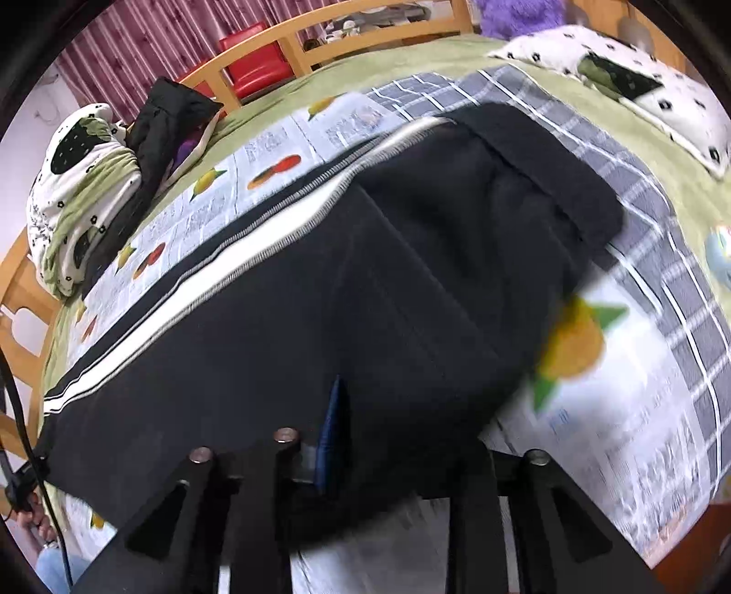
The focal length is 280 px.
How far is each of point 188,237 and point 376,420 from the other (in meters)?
0.35

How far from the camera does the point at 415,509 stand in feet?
0.35

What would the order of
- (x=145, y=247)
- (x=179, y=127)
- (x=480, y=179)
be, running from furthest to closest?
(x=179, y=127) > (x=145, y=247) > (x=480, y=179)

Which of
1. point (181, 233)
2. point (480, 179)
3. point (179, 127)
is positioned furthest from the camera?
point (179, 127)

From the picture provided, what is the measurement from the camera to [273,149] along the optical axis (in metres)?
0.37

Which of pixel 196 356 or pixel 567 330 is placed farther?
pixel 196 356

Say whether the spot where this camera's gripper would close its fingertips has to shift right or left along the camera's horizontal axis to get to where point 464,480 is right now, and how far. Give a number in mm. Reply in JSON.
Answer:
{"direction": "right", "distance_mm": 22}

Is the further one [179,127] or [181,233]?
[179,127]

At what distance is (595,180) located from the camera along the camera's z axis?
11.7cm

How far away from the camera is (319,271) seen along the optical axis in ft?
0.53

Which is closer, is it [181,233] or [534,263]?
[534,263]

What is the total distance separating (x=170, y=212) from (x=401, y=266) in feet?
1.66

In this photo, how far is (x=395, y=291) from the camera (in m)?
0.13

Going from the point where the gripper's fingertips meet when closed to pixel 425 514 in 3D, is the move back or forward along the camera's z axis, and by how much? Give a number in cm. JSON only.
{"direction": "back", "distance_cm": 2.6}

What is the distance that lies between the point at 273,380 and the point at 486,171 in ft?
0.55

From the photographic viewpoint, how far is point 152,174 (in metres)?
0.48

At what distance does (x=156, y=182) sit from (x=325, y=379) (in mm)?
735

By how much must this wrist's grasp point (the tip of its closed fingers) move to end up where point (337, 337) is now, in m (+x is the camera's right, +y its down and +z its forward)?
(-0.018, -0.024, 0.009)

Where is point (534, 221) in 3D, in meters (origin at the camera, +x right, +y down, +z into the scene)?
(0.083, -0.046, 0.121)

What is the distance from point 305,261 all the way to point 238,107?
0.96m

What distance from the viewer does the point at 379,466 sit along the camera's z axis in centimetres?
10.4

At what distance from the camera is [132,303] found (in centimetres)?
29.5

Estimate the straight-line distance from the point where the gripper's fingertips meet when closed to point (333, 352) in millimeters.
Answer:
27

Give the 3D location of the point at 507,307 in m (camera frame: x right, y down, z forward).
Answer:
(0.061, -0.002, 0.115)

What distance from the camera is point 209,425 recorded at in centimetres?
14.9

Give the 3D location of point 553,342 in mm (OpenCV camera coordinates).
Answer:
(93, 16, 122)

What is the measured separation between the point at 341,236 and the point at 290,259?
0.135ft
